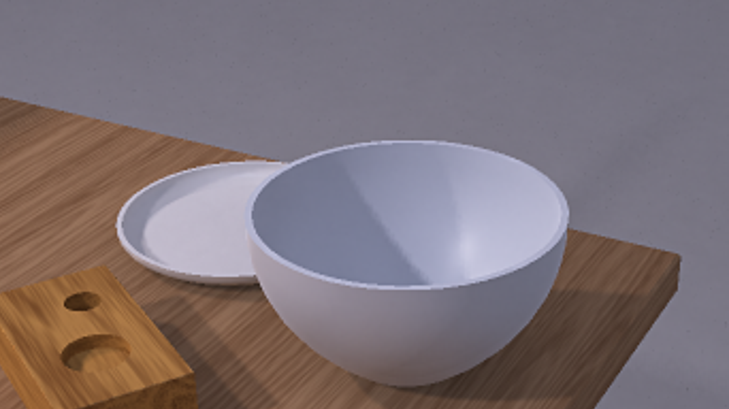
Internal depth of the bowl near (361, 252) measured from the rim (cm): 9.0
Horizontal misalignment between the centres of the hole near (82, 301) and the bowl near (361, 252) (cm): 18.5
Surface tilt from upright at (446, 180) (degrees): 11
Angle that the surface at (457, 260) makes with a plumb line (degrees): 39
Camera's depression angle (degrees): 27
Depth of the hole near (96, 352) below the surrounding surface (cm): 0.9
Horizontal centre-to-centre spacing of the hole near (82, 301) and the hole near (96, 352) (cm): 5.6
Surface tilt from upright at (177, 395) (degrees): 0
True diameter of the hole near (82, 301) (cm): 2.1
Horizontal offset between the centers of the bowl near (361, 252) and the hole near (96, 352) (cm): 17.7
